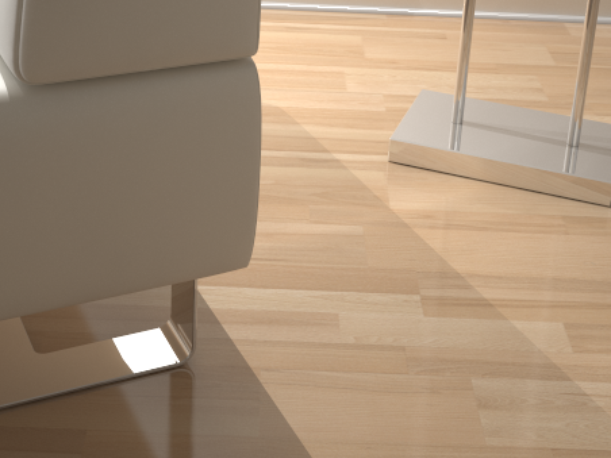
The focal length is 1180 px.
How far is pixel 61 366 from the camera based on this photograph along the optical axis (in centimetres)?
117

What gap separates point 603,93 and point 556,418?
799 millimetres

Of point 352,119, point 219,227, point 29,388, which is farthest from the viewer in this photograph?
point 352,119

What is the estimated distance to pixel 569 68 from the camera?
1.90 metres

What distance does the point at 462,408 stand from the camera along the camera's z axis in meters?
1.16

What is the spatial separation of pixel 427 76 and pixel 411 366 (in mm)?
740

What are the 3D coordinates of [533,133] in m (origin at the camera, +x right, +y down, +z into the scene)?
(0.31, -0.13, 1.60)

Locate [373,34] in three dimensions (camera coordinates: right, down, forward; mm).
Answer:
(116, -327, 1990)

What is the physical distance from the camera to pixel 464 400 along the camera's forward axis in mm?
1168

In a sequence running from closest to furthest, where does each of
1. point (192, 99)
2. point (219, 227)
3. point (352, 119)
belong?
point (192, 99) < point (219, 227) < point (352, 119)

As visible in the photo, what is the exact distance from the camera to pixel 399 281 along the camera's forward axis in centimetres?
134

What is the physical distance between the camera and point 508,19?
2.09 m

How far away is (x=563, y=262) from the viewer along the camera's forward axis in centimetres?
139

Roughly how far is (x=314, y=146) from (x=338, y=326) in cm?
41

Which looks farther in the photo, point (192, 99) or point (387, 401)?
point (387, 401)

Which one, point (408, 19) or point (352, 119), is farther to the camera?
point (408, 19)

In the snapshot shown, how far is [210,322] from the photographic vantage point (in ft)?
4.10

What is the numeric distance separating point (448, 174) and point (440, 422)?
49 cm

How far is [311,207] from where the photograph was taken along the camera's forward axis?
1468 mm

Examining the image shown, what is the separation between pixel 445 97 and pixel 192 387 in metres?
0.69

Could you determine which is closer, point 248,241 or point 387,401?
point 248,241

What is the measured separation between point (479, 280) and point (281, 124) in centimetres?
44

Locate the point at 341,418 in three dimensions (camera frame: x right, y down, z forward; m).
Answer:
(0.03, 0.17, 1.14)
